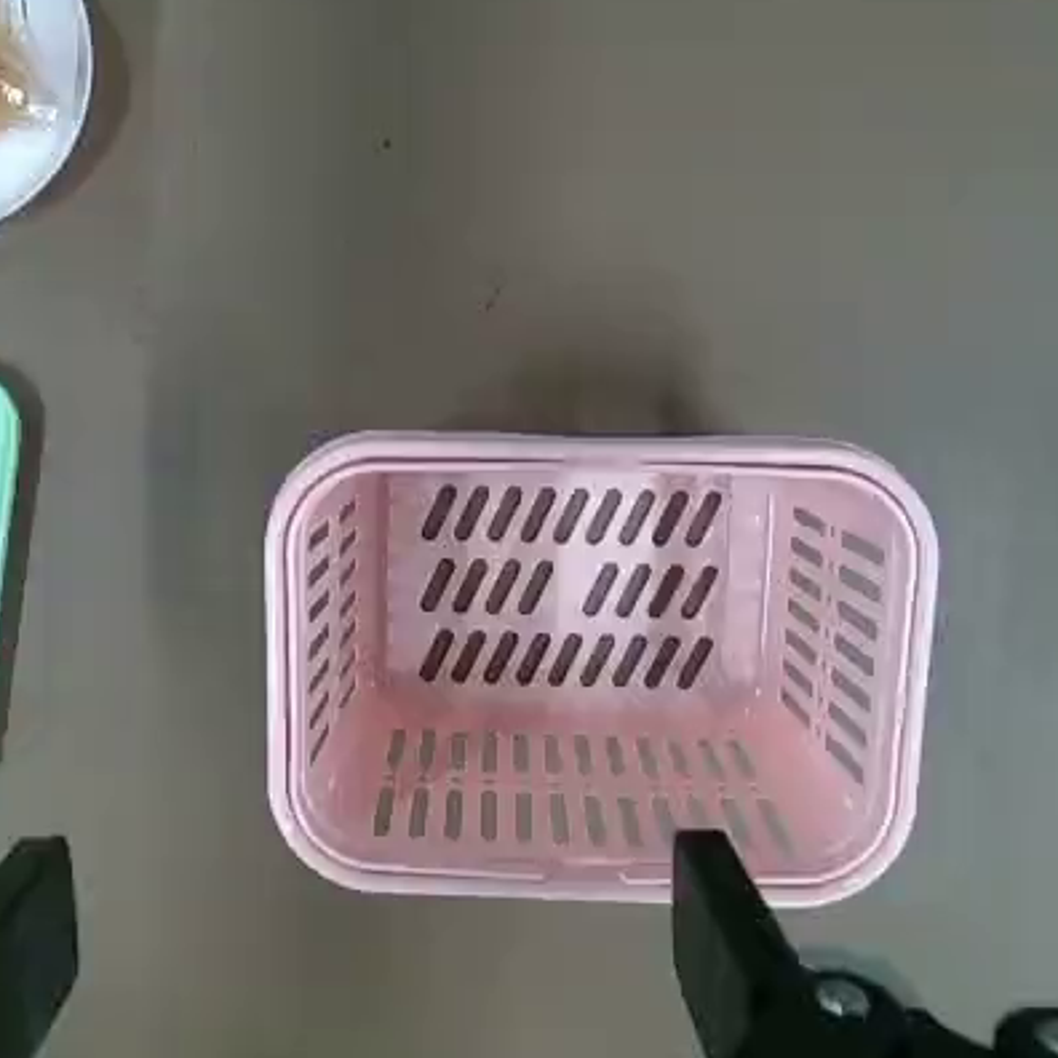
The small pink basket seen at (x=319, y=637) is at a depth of 48.2 cm.
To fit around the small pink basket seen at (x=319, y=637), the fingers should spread 27.7 cm.
